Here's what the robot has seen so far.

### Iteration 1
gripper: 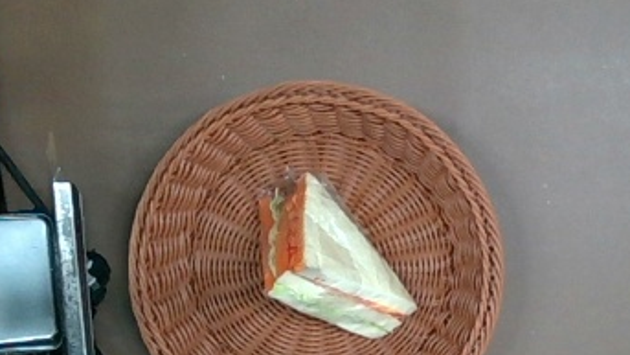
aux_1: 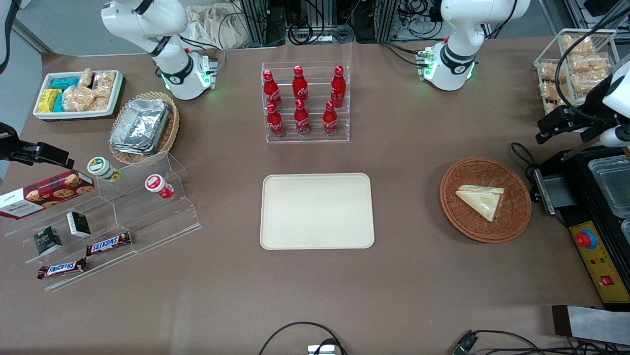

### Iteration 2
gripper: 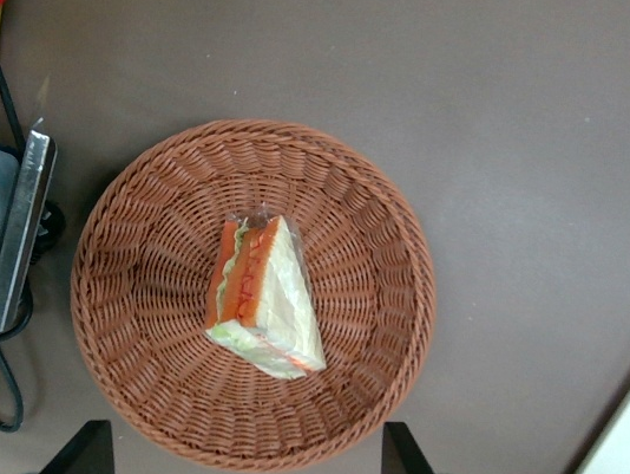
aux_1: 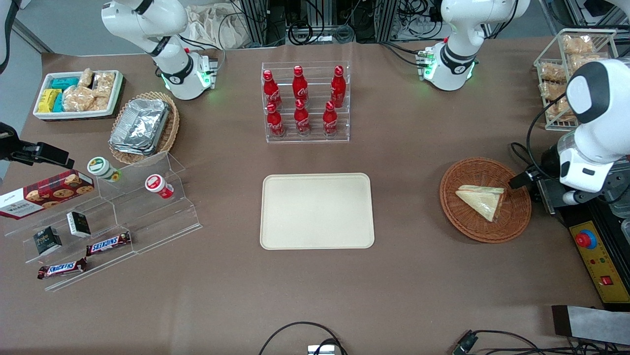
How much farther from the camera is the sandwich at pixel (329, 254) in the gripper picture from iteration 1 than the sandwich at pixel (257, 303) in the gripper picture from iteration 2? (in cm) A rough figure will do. 21 cm
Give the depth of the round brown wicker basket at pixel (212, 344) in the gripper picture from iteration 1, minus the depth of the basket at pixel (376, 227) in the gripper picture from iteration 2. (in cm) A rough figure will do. 22 cm
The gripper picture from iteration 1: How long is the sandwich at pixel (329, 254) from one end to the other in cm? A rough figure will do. 14 cm
